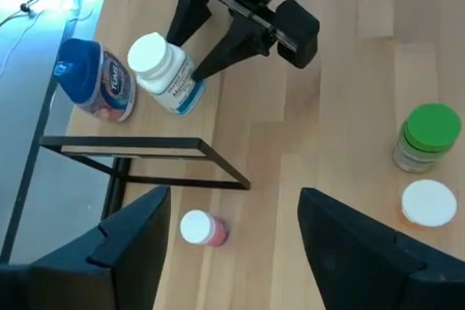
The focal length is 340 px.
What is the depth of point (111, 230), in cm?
7.3
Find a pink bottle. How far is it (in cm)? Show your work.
Location: (205, 229)
Opposite edges: (202, 245), (205, 211)
Apparent size = √((205 − 202)² + (245 − 211)²) = 34 px
Actual size ≈ 3.9 cm
Depth = focal length × actual size ÷ apparent size = 340 × 3.9 ÷ 34 = 39.0 cm
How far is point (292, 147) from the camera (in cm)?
45.3
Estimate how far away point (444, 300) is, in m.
0.05
